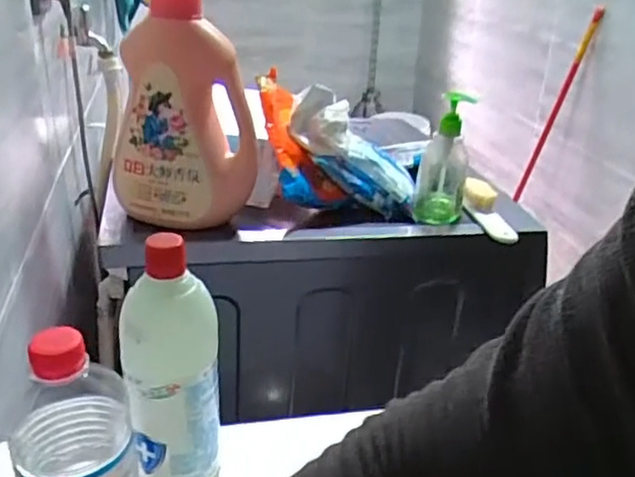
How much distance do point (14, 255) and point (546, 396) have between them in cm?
50.0

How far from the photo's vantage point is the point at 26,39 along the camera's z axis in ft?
2.29

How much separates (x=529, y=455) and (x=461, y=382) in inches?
1.78

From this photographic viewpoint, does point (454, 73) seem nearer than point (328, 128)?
No

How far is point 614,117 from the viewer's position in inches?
64.28

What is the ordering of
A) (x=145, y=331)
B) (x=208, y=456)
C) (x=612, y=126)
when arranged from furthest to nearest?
(x=612, y=126), (x=208, y=456), (x=145, y=331)

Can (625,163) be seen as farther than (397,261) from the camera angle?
Yes

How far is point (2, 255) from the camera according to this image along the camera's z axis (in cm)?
55.0

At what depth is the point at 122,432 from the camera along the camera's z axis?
15.74 inches

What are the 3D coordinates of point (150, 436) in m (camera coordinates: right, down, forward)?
(-0.113, 0.134, 0.430)

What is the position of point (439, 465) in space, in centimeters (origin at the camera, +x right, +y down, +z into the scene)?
(5.3, 9.9, 27.5)

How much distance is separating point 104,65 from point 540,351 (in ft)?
2.64

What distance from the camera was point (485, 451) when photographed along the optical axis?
267 millimetres

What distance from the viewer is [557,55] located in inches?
75.12

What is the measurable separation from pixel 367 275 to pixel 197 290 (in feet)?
1.41

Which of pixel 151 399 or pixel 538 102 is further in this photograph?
pixel 538 102

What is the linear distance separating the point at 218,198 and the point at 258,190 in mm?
80

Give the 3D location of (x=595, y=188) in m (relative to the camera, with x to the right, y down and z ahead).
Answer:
(0.772, -0.138, 1.759)

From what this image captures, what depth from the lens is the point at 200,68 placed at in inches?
28.01

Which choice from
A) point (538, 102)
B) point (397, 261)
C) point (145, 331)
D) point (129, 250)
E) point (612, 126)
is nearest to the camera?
point (145, 331)

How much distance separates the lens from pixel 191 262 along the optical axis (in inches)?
29.71

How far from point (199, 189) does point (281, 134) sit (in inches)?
5.08

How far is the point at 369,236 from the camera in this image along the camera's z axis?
2.601 ft
